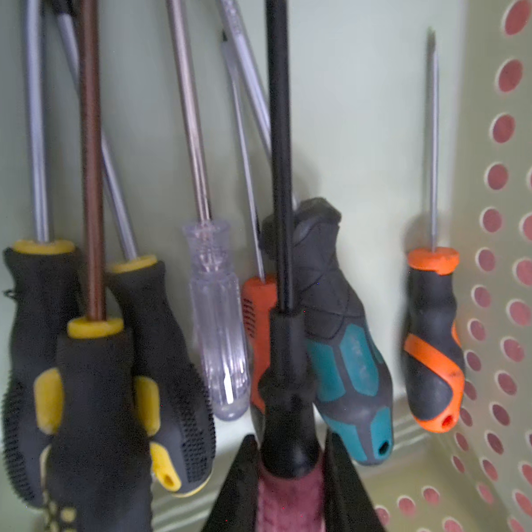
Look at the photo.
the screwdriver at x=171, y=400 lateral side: left
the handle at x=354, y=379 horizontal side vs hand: right
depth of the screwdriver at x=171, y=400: 4 inches
